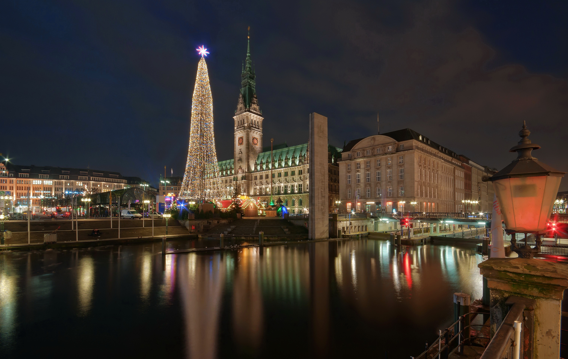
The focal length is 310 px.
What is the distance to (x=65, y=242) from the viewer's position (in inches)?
1423

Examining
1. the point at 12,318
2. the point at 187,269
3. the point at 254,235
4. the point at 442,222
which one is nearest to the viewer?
the point at 12,318

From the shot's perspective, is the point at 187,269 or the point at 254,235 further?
the point at 254,235

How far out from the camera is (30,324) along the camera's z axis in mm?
12633

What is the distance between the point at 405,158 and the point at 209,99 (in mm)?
52390

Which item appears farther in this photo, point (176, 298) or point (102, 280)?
point (102, 280)

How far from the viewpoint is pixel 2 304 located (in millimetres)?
15008

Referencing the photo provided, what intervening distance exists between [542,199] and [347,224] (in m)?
51.8

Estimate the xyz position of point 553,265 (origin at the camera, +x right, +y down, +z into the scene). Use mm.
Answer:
(3507, 1125, 4000)

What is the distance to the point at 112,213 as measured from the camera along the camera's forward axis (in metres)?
77.6

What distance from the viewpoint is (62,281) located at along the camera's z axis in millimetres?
19531

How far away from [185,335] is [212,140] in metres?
37.3

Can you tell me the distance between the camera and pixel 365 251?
36500mm

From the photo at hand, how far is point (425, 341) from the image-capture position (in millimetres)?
11258

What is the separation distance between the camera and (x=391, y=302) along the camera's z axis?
15.8 m

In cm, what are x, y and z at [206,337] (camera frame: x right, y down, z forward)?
(-288, 588, 1145)

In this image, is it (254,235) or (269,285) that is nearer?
(269,285)

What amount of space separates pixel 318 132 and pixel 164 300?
120 feet

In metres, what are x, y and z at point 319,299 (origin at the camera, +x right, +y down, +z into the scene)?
(1.90, 6.38, 16.36)

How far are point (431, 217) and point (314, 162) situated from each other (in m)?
24.0

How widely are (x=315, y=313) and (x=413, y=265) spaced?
635 inches

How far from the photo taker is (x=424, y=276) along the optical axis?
22.2 m

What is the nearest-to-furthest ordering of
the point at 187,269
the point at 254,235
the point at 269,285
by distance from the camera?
the point at 269,285 → the point at 187,269 → the point at 254,235
